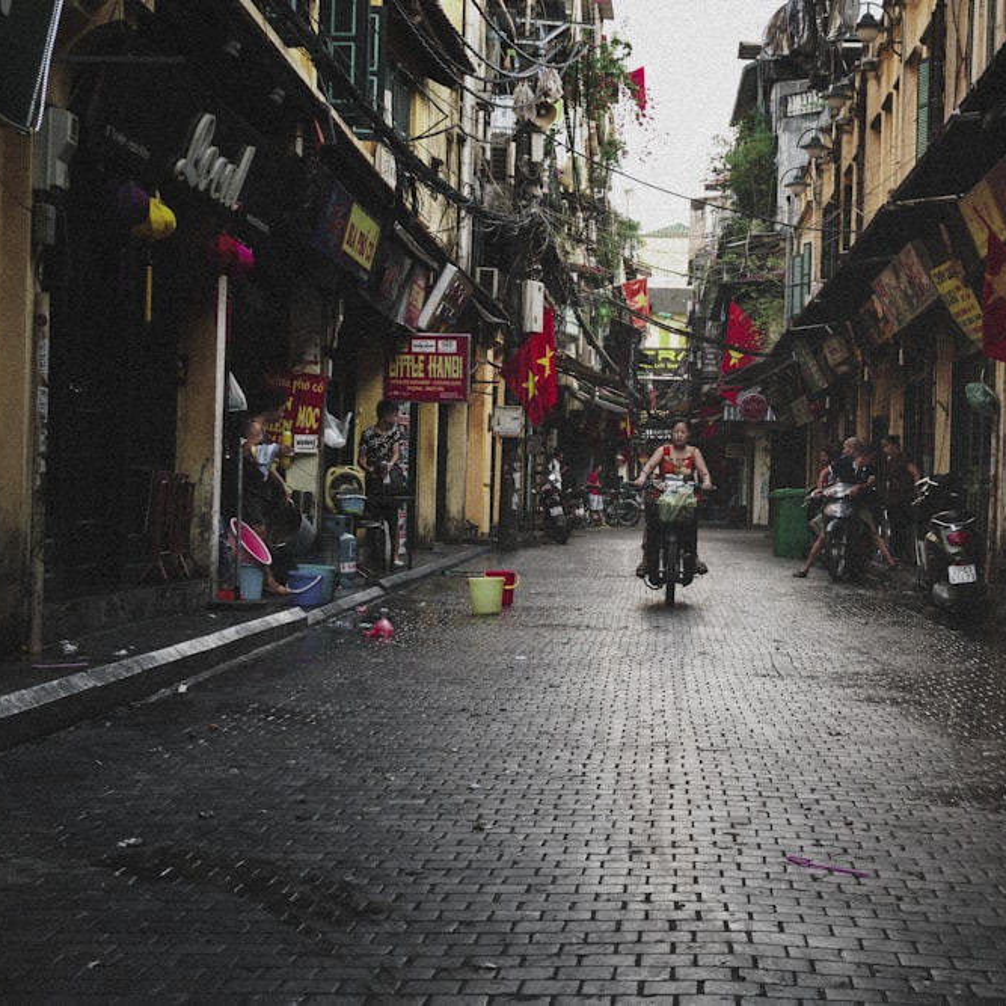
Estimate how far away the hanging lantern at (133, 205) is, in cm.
950.0
